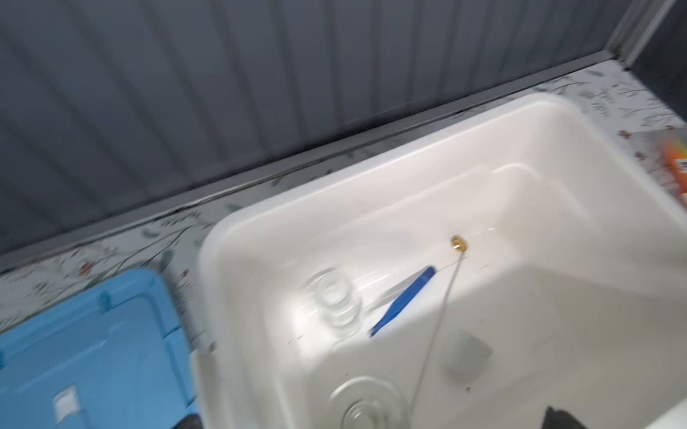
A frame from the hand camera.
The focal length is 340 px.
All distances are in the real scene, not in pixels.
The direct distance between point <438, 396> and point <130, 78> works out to 43.6 cm.
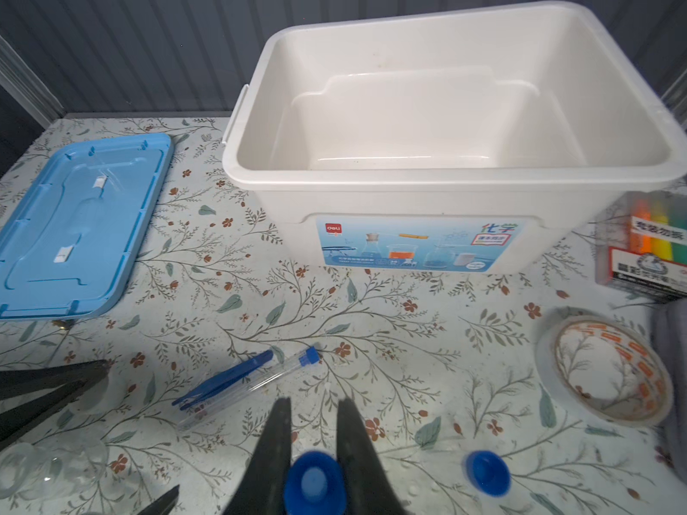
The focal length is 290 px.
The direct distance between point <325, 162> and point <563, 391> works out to 37.8 cm.
